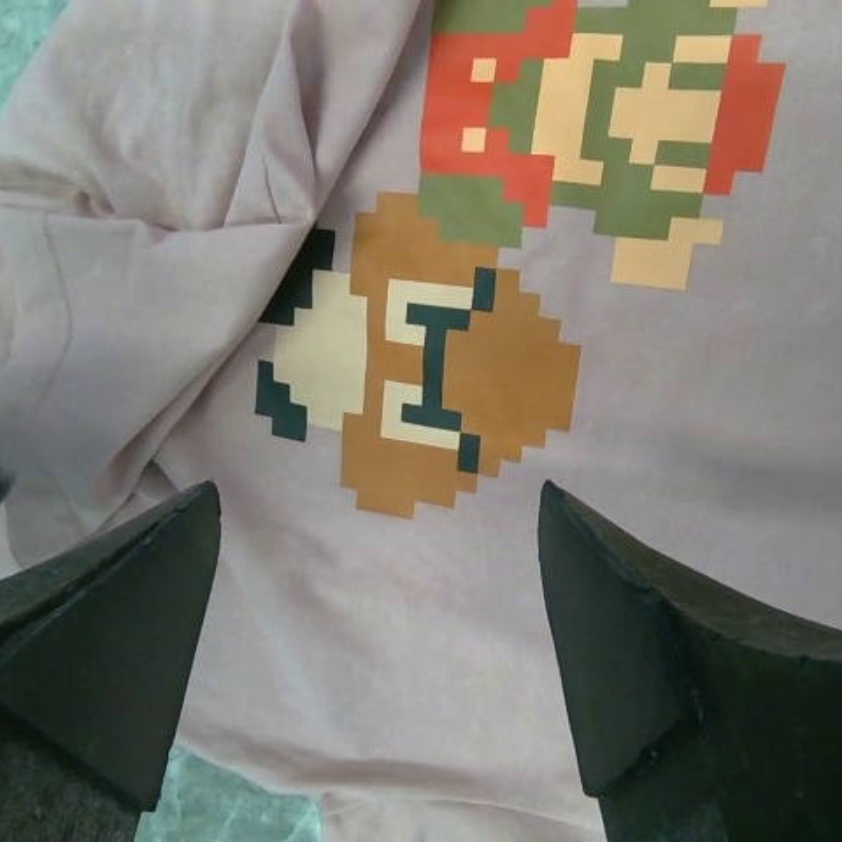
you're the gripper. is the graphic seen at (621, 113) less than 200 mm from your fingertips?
yes
